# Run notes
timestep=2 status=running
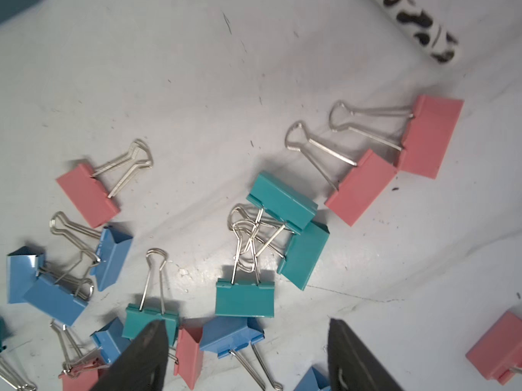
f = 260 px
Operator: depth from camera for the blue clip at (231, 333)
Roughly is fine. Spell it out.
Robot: nine inches
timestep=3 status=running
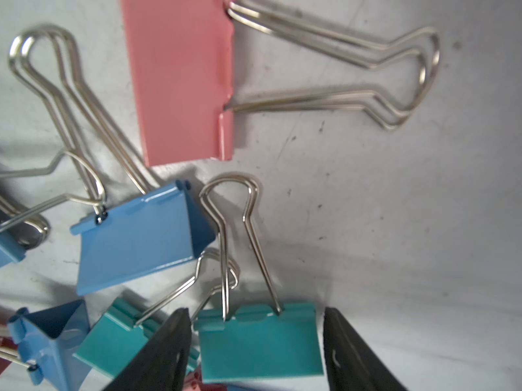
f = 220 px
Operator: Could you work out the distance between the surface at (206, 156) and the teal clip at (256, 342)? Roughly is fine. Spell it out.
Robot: three inches
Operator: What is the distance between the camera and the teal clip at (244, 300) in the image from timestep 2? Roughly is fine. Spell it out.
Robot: nine inches
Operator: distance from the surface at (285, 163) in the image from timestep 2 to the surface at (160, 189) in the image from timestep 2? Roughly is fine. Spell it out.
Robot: four inches
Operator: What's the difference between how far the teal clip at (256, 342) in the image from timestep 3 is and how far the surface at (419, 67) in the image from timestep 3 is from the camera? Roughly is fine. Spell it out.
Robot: one inch
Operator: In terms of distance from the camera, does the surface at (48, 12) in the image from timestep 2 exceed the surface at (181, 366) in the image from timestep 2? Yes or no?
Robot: no
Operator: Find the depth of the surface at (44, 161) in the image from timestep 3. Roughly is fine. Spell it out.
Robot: three inches
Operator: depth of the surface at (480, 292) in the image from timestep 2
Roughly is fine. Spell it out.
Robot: eight inches
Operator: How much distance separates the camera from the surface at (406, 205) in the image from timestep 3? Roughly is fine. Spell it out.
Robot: three inches
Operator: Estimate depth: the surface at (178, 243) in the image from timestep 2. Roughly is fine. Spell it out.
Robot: nine inches
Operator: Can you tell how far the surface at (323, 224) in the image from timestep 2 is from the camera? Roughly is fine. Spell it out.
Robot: eight inches
